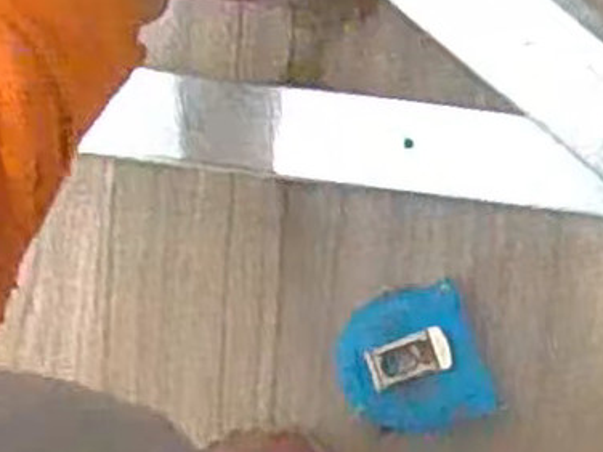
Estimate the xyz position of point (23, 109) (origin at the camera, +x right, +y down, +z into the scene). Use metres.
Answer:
(-0.075, -0.031, 0.333)

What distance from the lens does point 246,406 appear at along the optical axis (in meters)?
0.513

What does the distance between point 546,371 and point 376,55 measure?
0.507 feet

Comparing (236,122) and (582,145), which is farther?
(236,122)

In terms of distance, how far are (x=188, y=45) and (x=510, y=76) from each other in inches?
6.10

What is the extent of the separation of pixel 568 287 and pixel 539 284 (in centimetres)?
1.3

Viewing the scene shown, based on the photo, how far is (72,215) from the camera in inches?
20.65

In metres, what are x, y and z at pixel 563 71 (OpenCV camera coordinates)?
(0.095, -0.057, 0.418)

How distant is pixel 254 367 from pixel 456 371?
0.094 metres

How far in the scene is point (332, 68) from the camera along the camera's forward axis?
507mm

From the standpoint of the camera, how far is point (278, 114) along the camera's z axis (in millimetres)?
479

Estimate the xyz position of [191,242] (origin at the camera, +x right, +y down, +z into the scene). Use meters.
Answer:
(-0.047, 0.008, 0.516)

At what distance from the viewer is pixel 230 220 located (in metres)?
0.513

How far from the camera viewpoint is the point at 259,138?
479mm

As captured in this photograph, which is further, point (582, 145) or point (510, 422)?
point (510, 422)

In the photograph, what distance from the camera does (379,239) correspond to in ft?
1.649

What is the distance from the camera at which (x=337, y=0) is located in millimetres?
494

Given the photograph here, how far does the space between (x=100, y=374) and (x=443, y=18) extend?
220mm

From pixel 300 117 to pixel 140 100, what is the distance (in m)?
0.065

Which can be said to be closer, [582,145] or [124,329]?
[582,145]

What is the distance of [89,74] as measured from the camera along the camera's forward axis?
0.360 meters
